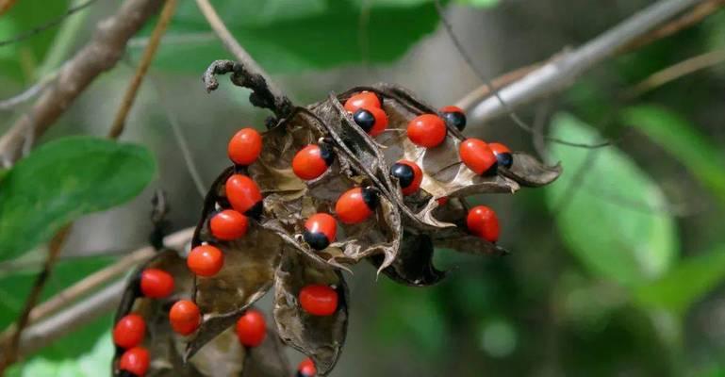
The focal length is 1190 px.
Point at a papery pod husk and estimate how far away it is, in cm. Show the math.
Position in the image: (441, 157)
Endpoints: (330, 99), (545, 184)
Size in pixels = √((545 - 330)² + (184 - 99)²) = 231 px
Actual size ≈ 3.6 cm
Distance = focal length · actual size / size in pixels = 1190 · 3.6 / 231 = 18.5 cm
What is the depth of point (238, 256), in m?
0.184
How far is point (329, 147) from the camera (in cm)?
17.2
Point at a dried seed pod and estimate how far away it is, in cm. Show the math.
Position in the image: (304, 323)
Endpoints: (292, 253), (328, 371)
Size in pixels = √((328 - 292)² + (371 - 253)²) = 123 px
Actual size ≈ 1.8 cm
Distance = focal length · actual size / size in pixels = 1190 · 1.8 / 123 = 17.4 cm
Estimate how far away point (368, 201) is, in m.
0.168
